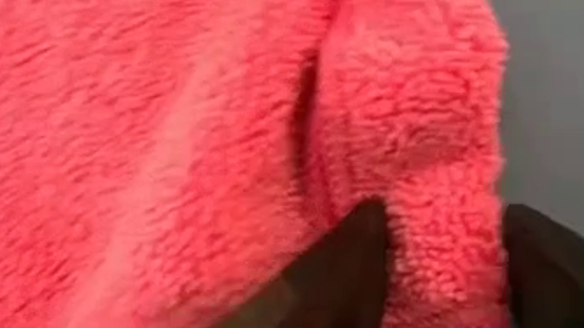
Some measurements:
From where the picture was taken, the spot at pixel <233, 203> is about 0.12 m away.
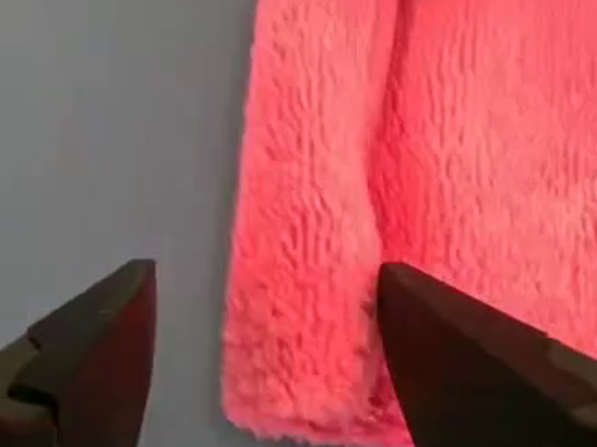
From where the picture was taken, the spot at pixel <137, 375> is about 0.09 m away.
